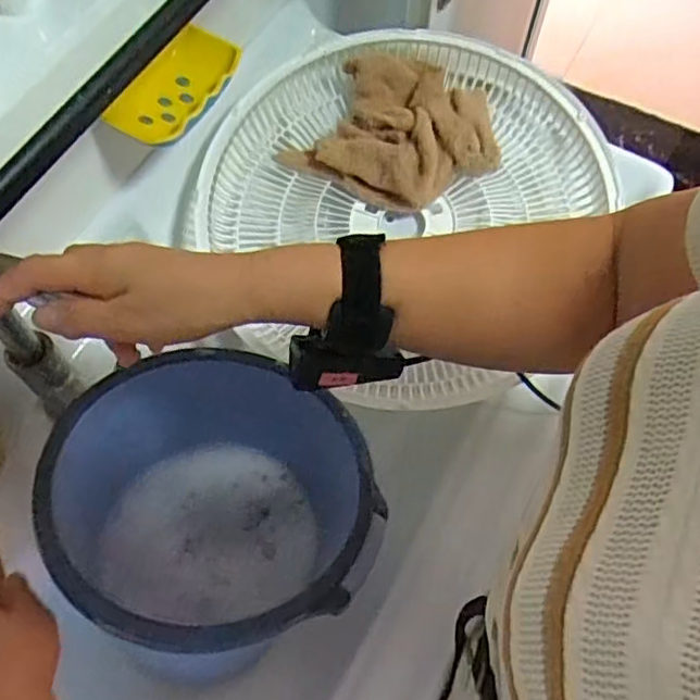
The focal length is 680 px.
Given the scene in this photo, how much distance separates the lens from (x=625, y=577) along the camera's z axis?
0.216m

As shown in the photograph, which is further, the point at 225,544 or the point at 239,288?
the point at 225,544

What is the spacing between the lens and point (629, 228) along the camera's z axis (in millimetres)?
360

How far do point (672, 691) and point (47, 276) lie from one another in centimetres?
33.9

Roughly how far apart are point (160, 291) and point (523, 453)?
0.369 metres

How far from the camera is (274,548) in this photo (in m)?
0.604

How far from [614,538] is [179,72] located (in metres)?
0.497

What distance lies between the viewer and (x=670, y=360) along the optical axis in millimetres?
253

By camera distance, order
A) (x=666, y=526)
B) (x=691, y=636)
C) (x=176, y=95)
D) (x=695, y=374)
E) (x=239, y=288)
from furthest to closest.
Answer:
(x=176, y=95) → (x=239, y=288) → (x=695, y=374) → (x=666, y=526) → (x=691, y=636)

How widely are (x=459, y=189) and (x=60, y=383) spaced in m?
0.408

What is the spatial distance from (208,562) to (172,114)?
1.245 ft

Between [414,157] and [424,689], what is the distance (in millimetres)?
461

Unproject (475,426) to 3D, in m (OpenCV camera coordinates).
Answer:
(0.120, 0.073, 0.645)

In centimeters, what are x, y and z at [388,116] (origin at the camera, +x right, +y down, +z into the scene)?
(3.7, -22.1, 64.2)

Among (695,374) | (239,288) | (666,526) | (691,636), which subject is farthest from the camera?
(239,288)

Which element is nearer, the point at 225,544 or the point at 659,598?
the point at 659,598

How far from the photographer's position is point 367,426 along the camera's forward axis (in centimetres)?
65.7

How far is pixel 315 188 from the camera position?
2.235 feet

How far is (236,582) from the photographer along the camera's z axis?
582mm

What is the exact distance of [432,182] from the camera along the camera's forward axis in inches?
25.28

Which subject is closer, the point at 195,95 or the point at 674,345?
the point at 674,345

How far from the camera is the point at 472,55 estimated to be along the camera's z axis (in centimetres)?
65.2

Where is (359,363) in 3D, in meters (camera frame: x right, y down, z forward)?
(0.006, 0.008, 0.423)
